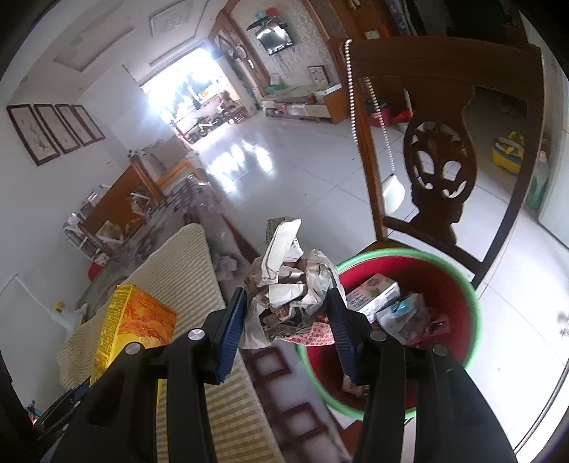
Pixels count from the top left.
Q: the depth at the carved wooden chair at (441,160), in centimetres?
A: 31.5 cm
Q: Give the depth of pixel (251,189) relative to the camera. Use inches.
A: 81.2 in
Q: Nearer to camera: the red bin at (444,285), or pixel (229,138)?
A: the red bin at (444,285)
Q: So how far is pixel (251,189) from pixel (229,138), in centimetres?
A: 247.3 cm
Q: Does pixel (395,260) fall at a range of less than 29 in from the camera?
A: yep
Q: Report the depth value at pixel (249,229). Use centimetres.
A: 166.8 cm
